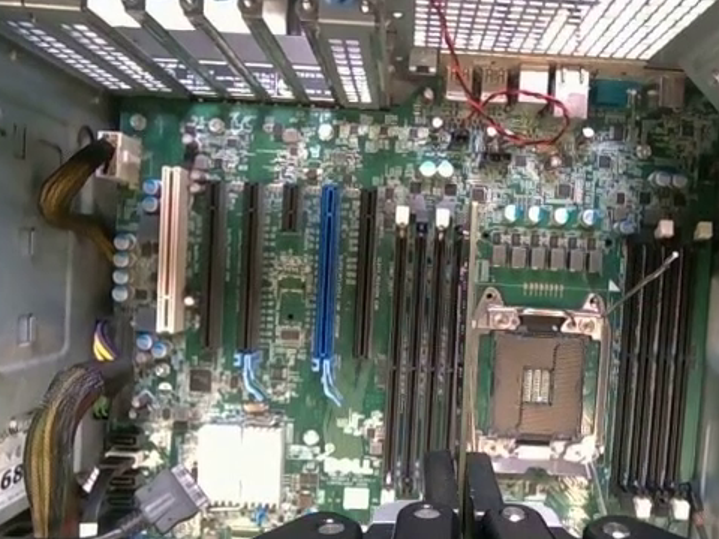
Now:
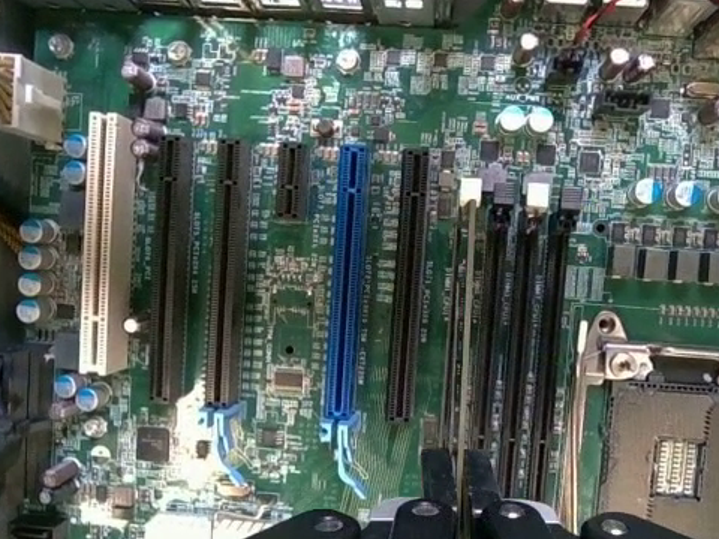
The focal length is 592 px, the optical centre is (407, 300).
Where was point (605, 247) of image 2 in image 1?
[489, 247]
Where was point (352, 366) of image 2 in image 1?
[331, 325]
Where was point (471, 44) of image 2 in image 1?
[402, 120]
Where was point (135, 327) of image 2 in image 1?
[192, 302]
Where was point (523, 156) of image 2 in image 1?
[436, 191]
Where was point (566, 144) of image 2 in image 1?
[463, 183]
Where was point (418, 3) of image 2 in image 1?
[368, 95]
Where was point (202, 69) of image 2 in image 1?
[231, 136]
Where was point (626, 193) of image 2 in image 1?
[501, 213]
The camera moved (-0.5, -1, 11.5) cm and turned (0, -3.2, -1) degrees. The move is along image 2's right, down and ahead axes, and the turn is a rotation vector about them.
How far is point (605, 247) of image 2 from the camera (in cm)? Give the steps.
Same point in image 1: (489, 247)
Lens distortion: small
Corrected for the turn = (489, 247) rotated by (0, 3.2, 1) degrees = (524, 248)
Parallax in x = 524 − 605 = -81 px
Pixels from centre = 524 − 407 = 117 px
Depth = (focal length × move right − pixels from centre × move ahead) ÷ parallax = (592 × (-0.5) − 117 × 11.5) ÷ (-81) = (-296 − 1345.5) ÷ (-81) = -1641.5 ÷ (-81) = 20.3 cm
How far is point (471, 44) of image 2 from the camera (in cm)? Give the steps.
Same point in image 1: (402, 120)
Lens distortion: small
Corrected for the turn = (402, 120) rotated by (0, 3.2, 1) degrees = (438, 120)
Parallax in y = 120 − 44 = 76 px
Pixels from centre = 120 − 300 = -180 px
Depth = (focal length × move down − pixels from centre × move ahead) ÷ parallax = (592 × (-1) − (-180) × 11.5) ÷ 76 = (-592 − (-2070)) ÷ 76 = 1478 ÷ 76 = 19.4 cm
